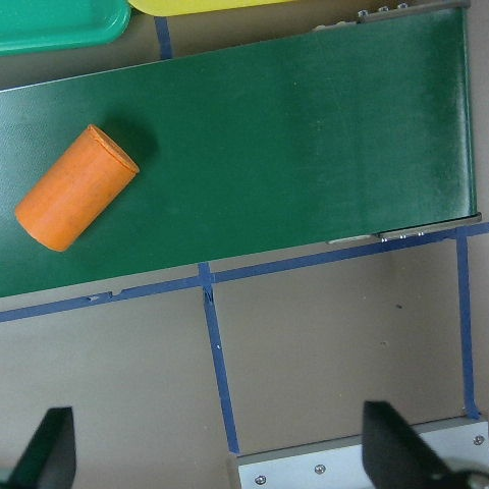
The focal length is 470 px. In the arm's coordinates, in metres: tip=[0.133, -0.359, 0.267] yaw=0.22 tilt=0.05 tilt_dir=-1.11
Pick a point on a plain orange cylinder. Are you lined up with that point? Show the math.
Plain orange cylinder: pixel (87, 178)
Where the gripper would land: (190, 261)
Gap right in the image ≈ -0.072 m
Gap up in the image ≈ 0.077 m
Image right, in the arm's axes = (cos(yaw), sin(yaw)) = (cos(0.22), sin(0.22)) = (0.976, 0.218)
Image up, in the arm's axes = (-sin(yaw), cos(yaw)) = (-0.218, 0.976)
Move = gap right * image right + gap up * image up = -0.072 * (0.976, 0.218) + 0.077 * (-0.218, 0.976) = (-0.087, 0.059) m
New position = tip + move = (0.133, -0.359) + (-0.087, 0.059) = (0.046, -0.300) m
Distance to move = sqrt((-0.087)^2 + 0.059^2) = 0.105 m
Lined up (within 0.02 m)? 0.105 >= 0.02, so no
